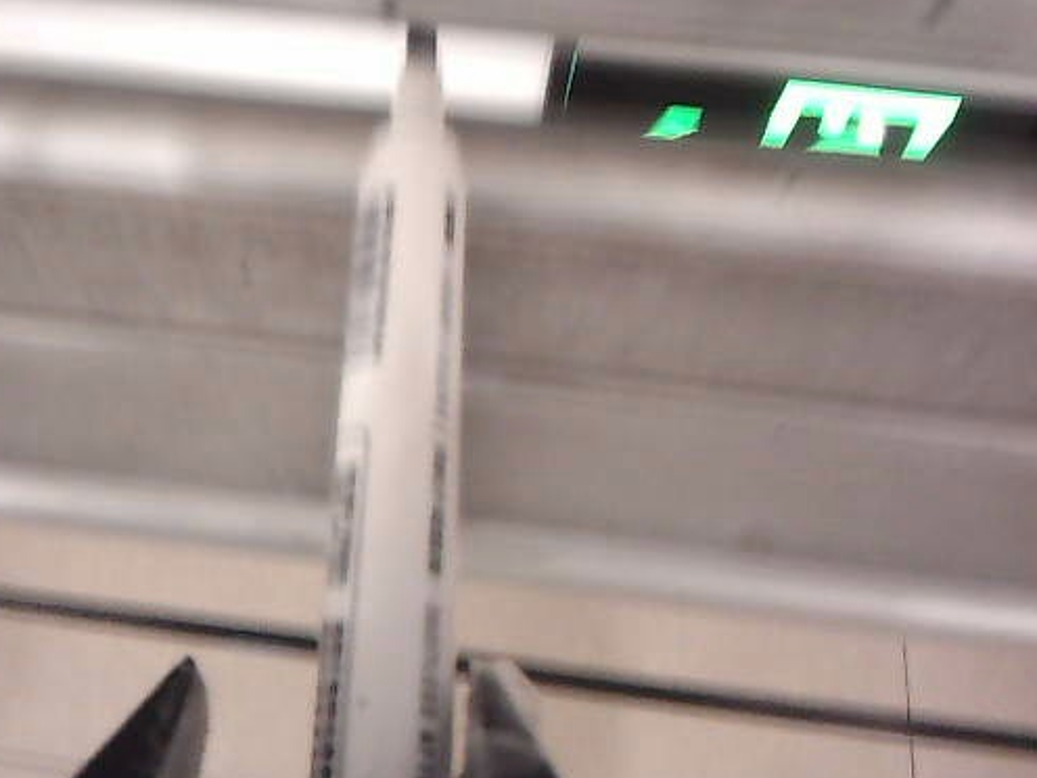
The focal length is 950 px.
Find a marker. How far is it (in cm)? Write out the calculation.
Position in the image: (396, 446)
Endpoints: (336, 421), (461, 430)
Apparent span = sqrt((461 - 336)^2 + (430 - 421)^2) = 125 px
True span ≈ 1.5 cm
Depth = focal length * true span / apparent span = 950 * 1.5 / 125 = 11.4 cm
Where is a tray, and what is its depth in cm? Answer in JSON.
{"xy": [51, 24], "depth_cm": 14.3}
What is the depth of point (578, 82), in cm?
13.7
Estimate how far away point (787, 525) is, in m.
0.12
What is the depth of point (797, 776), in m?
0.98
